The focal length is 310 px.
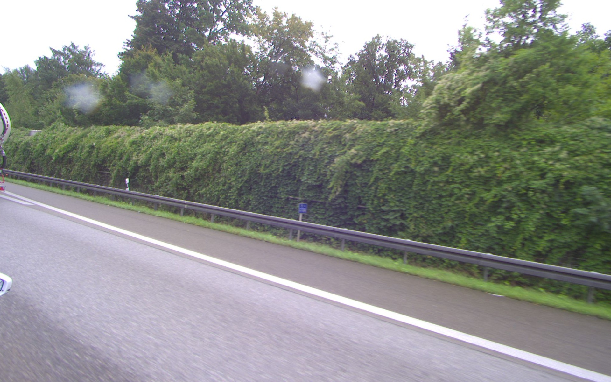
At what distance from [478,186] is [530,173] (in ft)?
4.24

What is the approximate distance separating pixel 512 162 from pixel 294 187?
7.55m

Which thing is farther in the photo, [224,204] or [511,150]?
[224,204]

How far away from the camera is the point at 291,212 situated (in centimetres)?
1318

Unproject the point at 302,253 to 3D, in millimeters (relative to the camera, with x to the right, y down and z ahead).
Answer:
(-115, 1493, 8990)

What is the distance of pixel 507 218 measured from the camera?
29.4 feet

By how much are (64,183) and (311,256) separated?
18.9 metres

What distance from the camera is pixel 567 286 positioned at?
8245mm

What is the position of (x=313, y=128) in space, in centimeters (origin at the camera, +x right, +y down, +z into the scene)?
(27, -277, 1266)

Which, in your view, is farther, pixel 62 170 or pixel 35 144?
pixel 35 144

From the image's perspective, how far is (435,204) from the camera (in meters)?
9.93

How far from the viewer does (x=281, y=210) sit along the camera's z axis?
13451mm

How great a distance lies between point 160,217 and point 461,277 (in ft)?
37.1

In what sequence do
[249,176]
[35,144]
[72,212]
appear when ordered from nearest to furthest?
1. [72,212]
2. [249,176]
3. [35,144]

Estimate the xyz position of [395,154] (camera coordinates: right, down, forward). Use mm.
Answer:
(2993, -1484, 10678)

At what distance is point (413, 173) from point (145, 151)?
14634mm

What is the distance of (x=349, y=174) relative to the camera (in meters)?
11.3

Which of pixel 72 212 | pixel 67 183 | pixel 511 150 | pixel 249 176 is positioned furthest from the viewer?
pixel 67 183

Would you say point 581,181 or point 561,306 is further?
point 581,181

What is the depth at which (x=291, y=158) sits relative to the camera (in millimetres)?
12788

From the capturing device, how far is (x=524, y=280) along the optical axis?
8.93 metres

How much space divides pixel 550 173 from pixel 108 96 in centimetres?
2550

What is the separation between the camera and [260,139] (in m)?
13.8
